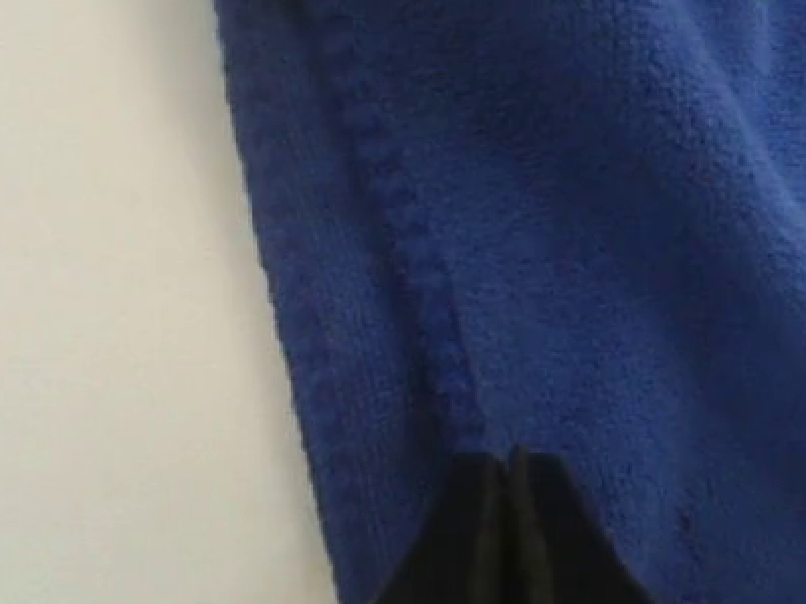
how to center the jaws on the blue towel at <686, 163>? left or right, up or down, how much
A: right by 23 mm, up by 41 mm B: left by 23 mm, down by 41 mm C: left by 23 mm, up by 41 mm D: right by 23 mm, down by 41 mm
A: right by 23 mm, up by 41 mm
